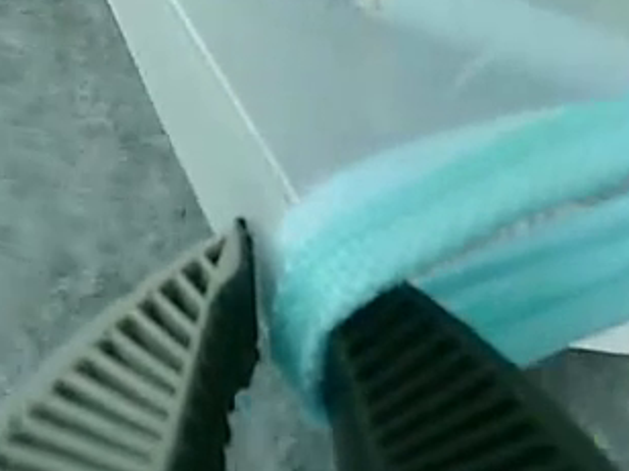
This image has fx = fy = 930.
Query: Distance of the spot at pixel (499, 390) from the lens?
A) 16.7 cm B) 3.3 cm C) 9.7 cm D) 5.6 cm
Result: C) 9.7 cm
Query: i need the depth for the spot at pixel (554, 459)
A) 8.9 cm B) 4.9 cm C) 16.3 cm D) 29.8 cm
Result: A) 8.9 cm
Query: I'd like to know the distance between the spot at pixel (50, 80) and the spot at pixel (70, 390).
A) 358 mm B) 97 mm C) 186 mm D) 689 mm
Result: B) 97 mm
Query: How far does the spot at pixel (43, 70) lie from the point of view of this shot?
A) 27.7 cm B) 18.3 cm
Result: B) 18.3 cm
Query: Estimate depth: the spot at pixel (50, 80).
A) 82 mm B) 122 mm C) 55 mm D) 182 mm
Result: D) 182 mm
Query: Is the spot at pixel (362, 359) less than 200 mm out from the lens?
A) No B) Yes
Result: B) Yes
